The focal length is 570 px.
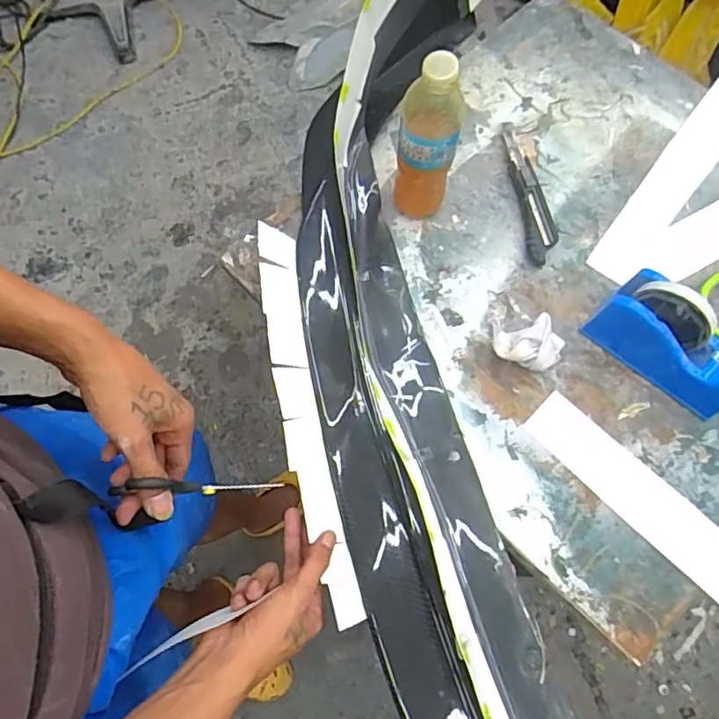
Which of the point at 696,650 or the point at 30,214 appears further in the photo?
the point at 30,214

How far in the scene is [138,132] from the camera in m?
1.709

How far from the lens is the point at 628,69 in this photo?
2.548ft

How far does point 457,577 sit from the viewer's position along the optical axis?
0.523 meters

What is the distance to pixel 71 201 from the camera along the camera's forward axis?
1.617 meters

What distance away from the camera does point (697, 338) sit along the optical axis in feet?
1.864

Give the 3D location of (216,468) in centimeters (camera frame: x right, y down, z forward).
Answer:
(-33.5, 25.7, 134.1)

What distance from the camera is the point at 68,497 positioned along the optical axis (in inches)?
14.15

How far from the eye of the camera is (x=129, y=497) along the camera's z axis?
46.5 cm

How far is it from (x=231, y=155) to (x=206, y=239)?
11.26 inches

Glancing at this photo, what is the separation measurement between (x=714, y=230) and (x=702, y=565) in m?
0.392

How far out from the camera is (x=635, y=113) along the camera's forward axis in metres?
0.753

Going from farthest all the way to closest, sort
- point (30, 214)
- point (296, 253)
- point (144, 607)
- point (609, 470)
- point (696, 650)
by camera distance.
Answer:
point (30, 214) → point (696, 650) → point (296, 253) → point (609, 470) → point (144, 607)

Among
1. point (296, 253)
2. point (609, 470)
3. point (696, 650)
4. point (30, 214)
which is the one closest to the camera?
point (609, 470)

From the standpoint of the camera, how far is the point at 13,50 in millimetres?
1821

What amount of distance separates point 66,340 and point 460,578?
0.386 m

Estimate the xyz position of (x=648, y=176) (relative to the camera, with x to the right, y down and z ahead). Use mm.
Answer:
(360, -228, 713)

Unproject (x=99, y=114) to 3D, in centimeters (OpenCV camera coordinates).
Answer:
(-78.0, -73.5, 171.6)

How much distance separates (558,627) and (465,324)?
0.890 meters

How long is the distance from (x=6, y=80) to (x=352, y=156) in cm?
166.8

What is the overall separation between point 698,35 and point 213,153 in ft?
4.200
